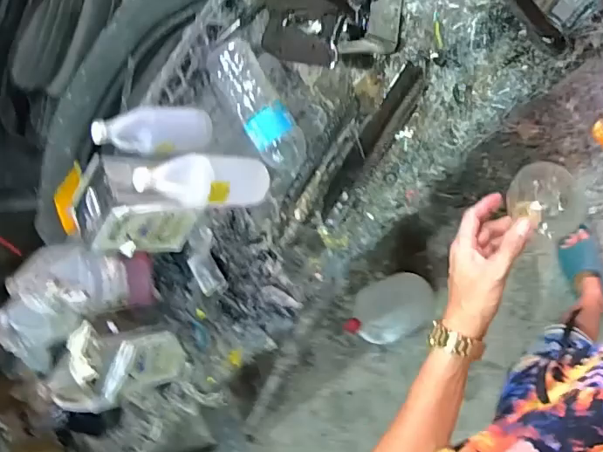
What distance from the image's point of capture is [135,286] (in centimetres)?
114.2

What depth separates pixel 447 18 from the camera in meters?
0.696

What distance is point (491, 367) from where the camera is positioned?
151.2 cm

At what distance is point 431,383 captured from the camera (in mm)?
471

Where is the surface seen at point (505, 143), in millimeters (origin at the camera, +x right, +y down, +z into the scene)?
(529, -212, 1318)

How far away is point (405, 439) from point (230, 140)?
732 mm

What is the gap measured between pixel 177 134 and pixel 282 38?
0.288 m

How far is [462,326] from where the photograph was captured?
473 millimetres

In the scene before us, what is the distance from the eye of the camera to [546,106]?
1269mm

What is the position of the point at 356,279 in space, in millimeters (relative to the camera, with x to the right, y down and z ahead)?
(168, 165, 1662)

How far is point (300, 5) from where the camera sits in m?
0.759

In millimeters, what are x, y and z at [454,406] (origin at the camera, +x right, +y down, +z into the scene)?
(131, 171, 468)

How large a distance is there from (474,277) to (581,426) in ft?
0.559

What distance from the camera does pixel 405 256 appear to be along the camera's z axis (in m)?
1.553

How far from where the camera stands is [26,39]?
5.202ft
